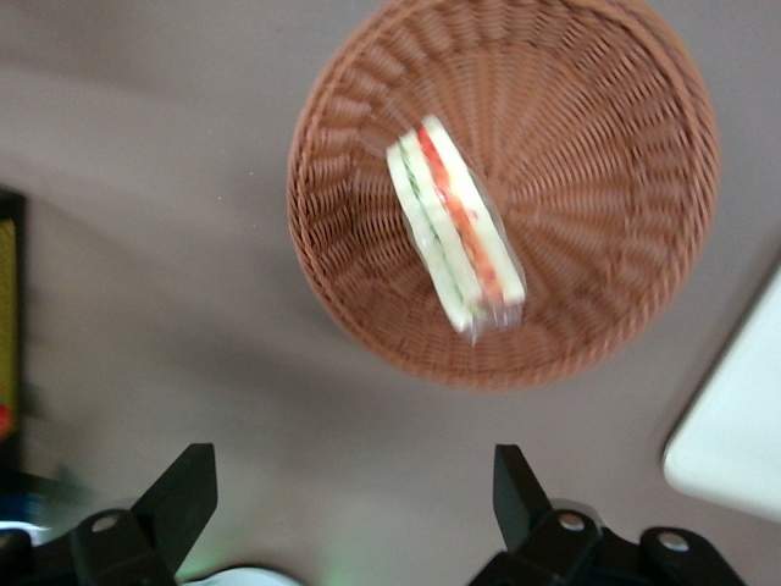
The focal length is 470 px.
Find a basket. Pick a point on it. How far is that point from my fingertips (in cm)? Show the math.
Where the fingertips would meet: pixel (358, 451), depth: about 16.3 cm
Basket: pixel (574, 103), depth: about 33.8 cm
Ahead = object depth - fingertip depth = 33.8 - 16.3 = 17.5 cm
Right of the fingertips: about 14.2 cm
Down from the fingertips: about -19.3 cm
Distance = sqrt(ahead^2 + right^2 + down^2) = sqrt(17.5^2 + 14.2^2 + (-19.3)^2) = 29.7 cm
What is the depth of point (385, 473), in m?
0.490
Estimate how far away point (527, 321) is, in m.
0.398
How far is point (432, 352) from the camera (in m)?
0.392
